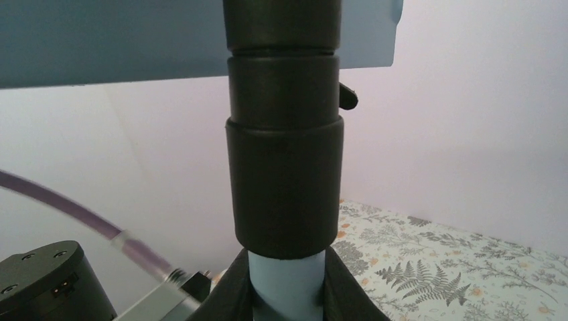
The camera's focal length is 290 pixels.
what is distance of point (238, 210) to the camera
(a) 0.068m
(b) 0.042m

a

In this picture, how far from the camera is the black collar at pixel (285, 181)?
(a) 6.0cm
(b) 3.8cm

a

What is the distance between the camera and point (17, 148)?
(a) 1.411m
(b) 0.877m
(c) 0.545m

c

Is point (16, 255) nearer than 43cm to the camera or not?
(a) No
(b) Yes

b

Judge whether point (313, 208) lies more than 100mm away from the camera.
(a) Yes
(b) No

b

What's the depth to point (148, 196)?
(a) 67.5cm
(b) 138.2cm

a

